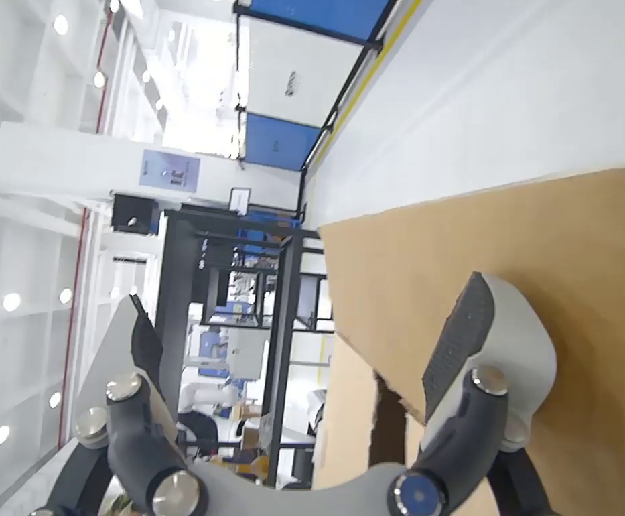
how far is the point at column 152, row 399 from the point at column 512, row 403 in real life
8.7cm.
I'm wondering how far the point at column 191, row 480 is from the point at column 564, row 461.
10.5cm.
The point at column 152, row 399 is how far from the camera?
7.7cm.
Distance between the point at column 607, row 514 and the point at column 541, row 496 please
3.4cm.
